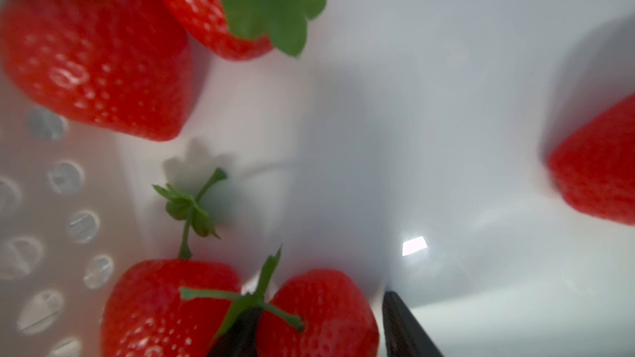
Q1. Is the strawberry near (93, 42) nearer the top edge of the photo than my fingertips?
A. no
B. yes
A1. B. yes

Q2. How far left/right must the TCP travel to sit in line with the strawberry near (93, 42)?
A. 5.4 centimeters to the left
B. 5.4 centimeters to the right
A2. A. 5.4 centimeters to the left

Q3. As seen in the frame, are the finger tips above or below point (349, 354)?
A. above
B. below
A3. A. above

